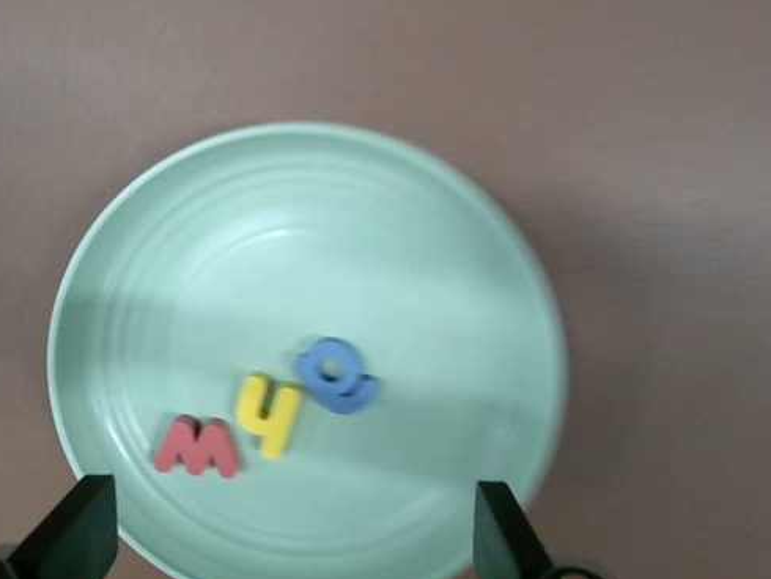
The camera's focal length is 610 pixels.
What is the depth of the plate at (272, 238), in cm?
24.6
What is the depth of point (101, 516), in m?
0.141
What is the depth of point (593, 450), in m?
0.264
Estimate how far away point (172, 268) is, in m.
0.250
